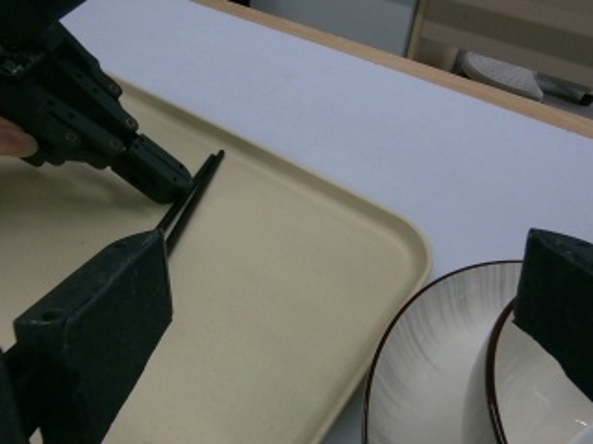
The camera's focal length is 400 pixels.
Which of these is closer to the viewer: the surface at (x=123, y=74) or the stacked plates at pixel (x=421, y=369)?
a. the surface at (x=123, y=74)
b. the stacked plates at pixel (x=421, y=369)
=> b
